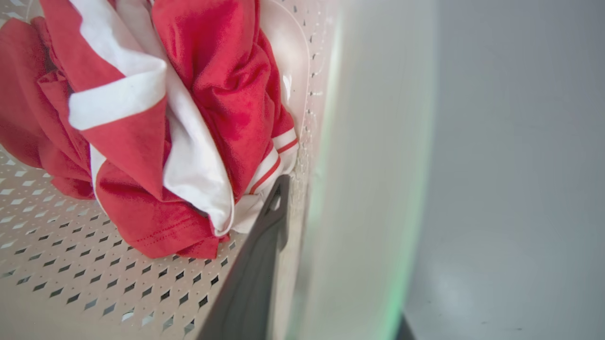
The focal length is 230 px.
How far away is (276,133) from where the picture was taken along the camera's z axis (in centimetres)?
18.0

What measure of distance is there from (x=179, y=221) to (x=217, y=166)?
0.054 metres

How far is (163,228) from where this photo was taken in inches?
6.24

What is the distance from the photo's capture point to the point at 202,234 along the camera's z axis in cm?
16.6

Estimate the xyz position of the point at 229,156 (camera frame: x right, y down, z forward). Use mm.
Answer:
(-47, -8, 154)

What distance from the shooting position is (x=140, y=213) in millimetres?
152

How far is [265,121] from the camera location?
153 millimetres

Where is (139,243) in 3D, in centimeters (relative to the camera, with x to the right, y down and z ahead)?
(-11.0, 5.1, 15.7)

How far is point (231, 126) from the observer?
0.494 ft

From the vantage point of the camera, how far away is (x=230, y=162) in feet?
0.511

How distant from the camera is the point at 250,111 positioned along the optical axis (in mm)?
146

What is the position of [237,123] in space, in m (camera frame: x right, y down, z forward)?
(-0.040, -0.029, 0.149)

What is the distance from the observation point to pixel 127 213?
0.490 ft

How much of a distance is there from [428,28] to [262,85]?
0.552ft
